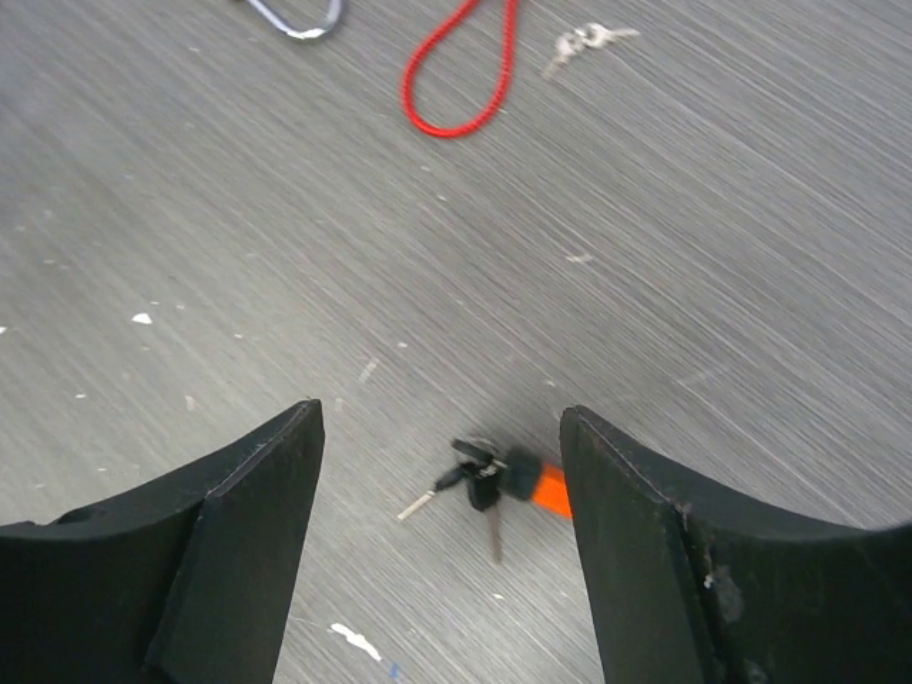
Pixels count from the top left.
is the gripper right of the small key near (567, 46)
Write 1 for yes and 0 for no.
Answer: 0
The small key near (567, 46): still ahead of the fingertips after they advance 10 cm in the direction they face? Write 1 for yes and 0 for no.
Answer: 1
